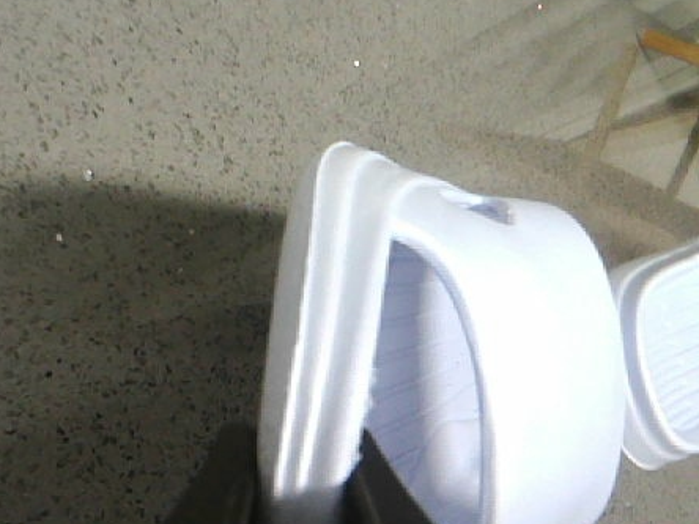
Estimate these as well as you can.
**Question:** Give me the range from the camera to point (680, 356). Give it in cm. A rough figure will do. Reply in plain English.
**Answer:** Judging by eye, point (680, 356) is 38 centimetres from the camera.

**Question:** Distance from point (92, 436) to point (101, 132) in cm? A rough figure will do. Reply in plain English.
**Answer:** Point (92, 436) lies at a distance from point (101, 132) of about 10 centimetres.

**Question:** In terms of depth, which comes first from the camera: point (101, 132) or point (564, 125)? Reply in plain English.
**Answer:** The nearer to the camera, of point (101, 132) and point (564, 125), is point (101, 132).

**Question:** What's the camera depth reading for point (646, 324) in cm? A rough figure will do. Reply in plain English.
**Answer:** Looking through the camera, point (646, 324) is about 37 centimetres away.

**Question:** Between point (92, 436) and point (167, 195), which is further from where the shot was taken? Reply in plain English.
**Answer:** Of the two, point (167, 195) and point (92, 436), the farther is point (167, 195).

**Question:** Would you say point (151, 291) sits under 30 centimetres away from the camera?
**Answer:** yep

